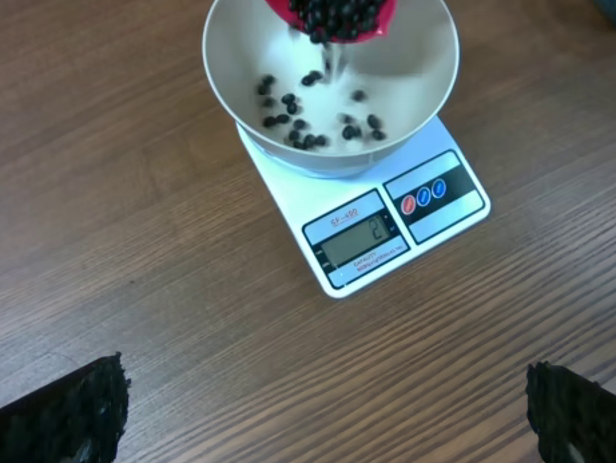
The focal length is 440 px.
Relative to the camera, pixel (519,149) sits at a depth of 14.5 inches.
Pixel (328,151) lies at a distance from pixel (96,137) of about 7.9 inches.
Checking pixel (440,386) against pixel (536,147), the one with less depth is pixel (440,386).
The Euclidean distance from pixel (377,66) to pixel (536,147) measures 6.2 inches.
